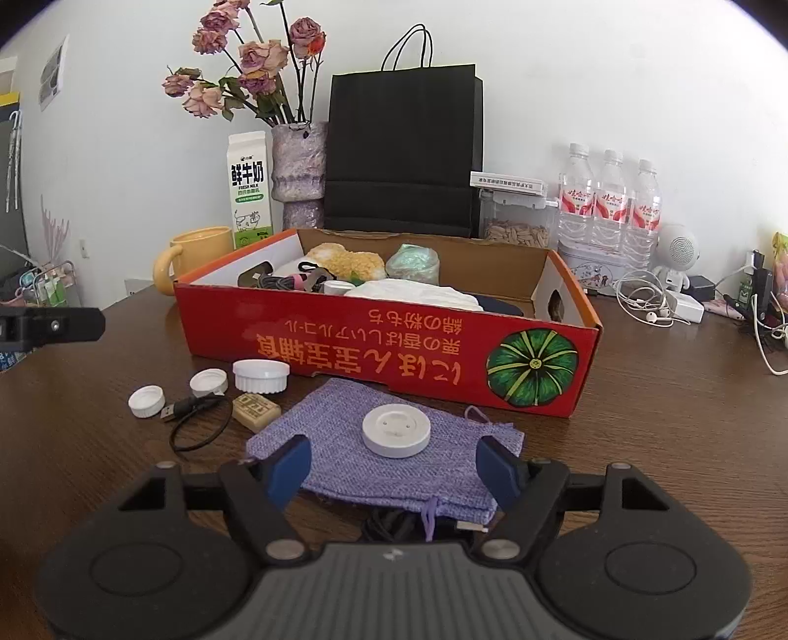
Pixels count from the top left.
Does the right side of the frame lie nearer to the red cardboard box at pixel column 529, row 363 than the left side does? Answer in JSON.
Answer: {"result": "yes"}
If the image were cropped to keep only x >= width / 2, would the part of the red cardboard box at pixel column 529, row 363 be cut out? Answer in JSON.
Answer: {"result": "no"}
